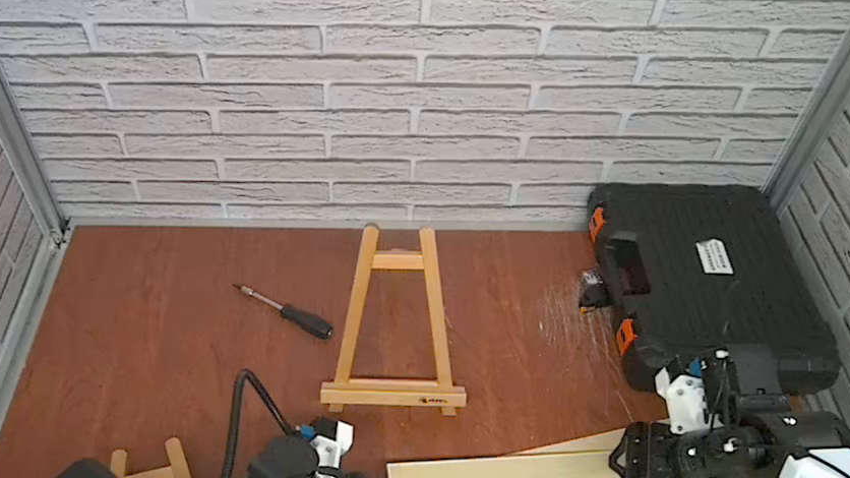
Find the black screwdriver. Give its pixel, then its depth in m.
(313, 324), 1.090 m
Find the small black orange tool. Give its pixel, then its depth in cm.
(594, 294), 113.1 cm
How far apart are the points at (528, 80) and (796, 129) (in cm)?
42.8
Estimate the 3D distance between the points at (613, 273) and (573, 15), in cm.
37.9
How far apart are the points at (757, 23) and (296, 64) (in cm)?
63.4
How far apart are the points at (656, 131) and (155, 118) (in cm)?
76.5
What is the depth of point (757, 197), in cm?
118.9
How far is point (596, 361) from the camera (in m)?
1.069
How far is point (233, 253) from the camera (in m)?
1.195
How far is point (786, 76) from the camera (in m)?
1.057
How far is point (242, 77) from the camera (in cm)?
105.9
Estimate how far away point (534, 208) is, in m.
1.249
